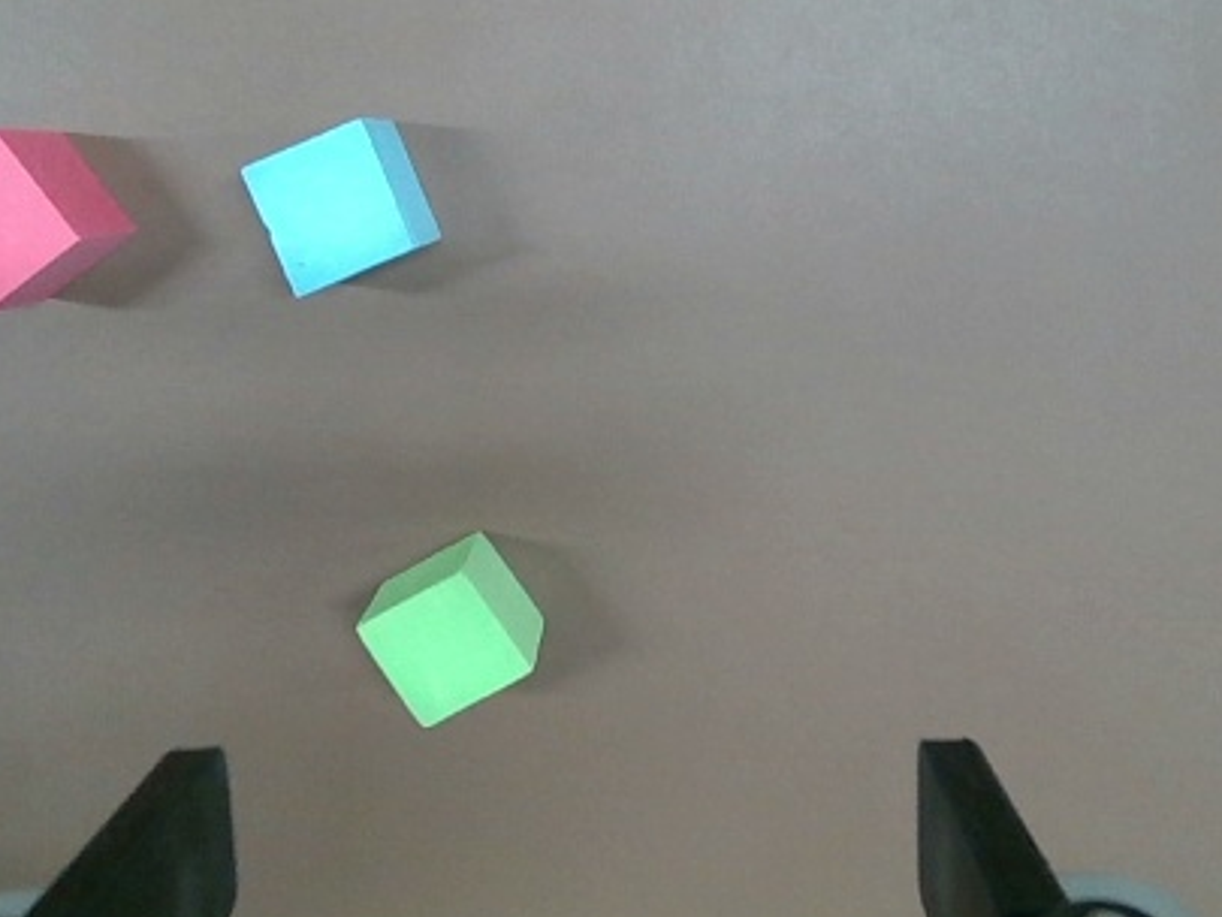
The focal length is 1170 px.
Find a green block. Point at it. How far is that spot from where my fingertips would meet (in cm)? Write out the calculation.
Where the fingertips would meet: pixel (579, 758), depth ~ 16.4 cm
Green block: pixel (451, 628), depth ~ 53.2 cm
Ahead = object depth - fingertip depth = 53.2 - 16.4 = 36.8 cm
Right of the fingertips ~ -8.3 cm
Down from the fingertips ~ 7.5 cm
Straight-line distance = sqrt(ahead**2 + right**2 + down**2) = sqrt(36.8**2 + (-8.3)**2 + 7.5**2) = 38.5 cm
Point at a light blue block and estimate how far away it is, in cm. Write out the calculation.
Location: (336, 200)
Edge pixels: (269, 233), (414, 173)
Apparent size = sqrt((414 - 269)**2 + (233 - 173)**2) = 157 px
Real size ~ 6.9 cm
Depth = focal length * real size / apparent size = 1170 * 6.9 / 157 = 51.4 cm
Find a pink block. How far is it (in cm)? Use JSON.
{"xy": [16, 215], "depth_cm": 50.5}
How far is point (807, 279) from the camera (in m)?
0.565
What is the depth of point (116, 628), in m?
0.600
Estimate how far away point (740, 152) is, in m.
0.556
